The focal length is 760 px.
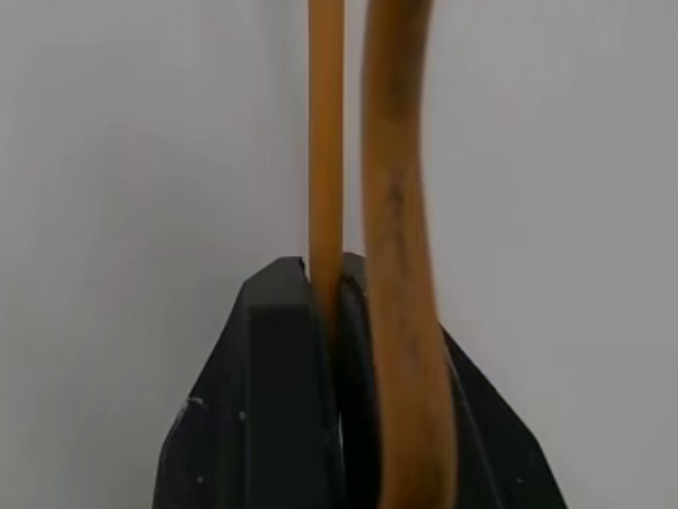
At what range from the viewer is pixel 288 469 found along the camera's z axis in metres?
0.06

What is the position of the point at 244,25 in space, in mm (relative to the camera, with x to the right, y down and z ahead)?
(-15, -36, 117)

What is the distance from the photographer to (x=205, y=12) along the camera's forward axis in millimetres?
115

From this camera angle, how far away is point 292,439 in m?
0.06

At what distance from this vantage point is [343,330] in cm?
7.9

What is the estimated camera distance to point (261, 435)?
0.210 ft

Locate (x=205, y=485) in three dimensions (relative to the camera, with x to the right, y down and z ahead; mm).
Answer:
(-11, 19, 63)

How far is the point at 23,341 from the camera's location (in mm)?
100

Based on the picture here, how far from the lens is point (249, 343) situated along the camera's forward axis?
72mm

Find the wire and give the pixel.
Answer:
(328, 41)

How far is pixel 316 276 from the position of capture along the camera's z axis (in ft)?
0.27
